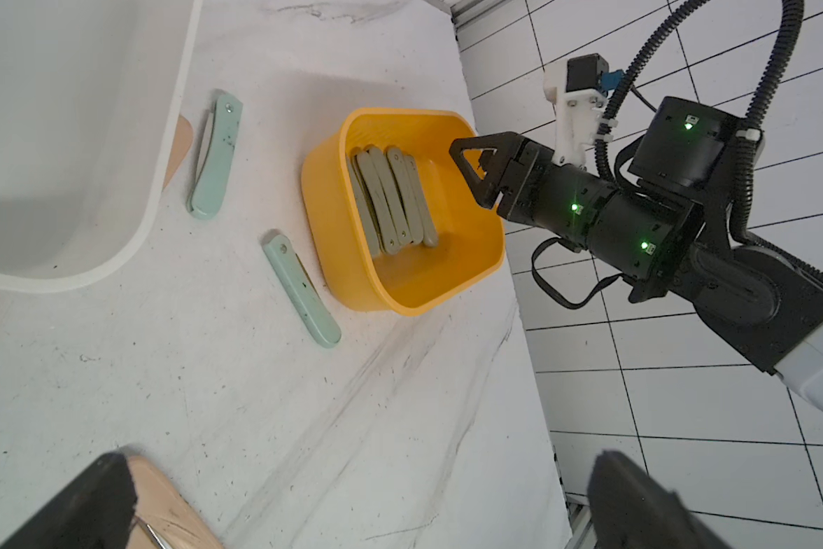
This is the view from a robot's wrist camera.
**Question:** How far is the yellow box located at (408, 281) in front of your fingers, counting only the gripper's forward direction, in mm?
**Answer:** 324 millimeters.

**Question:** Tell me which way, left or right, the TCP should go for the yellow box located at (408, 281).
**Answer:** Right.

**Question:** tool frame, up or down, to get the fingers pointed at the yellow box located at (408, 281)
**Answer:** Down.

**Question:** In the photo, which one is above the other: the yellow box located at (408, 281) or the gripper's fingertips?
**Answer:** The yellow box located at (408, 281).

